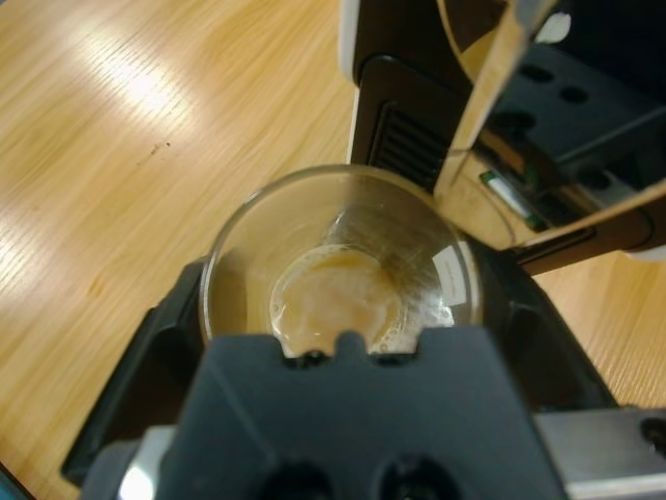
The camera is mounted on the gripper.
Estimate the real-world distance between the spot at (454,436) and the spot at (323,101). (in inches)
I get 9.0 in.

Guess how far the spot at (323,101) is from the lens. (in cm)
21.8 cm or so.

